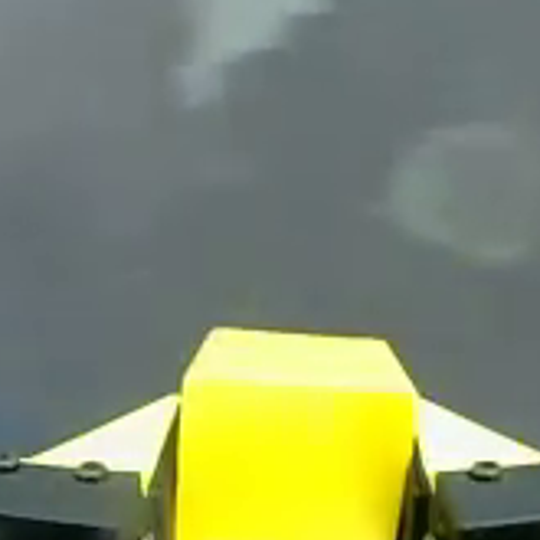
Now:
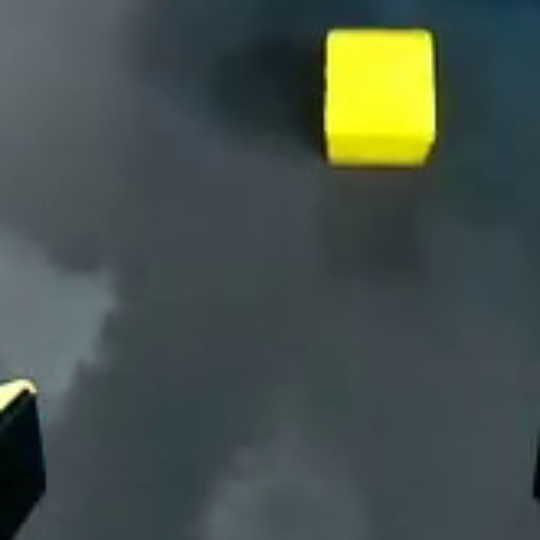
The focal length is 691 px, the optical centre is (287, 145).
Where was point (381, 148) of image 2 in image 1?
out of view
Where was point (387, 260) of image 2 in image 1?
out of view
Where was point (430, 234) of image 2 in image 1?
out of view
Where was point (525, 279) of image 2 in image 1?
out of view
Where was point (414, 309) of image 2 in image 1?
out of view
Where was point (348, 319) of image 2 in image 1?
out of view
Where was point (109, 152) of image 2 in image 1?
out of view
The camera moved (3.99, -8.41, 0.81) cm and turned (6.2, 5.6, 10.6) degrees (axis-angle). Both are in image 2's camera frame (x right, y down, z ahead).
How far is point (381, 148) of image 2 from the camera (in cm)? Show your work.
In image 1: out of view, so can't triangulate
Depth by eye ≈ 19.9 cm
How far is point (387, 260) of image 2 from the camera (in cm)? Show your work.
In image 1: out of view, so can't triangulate
Depth by eye ≈ 20.6 cm
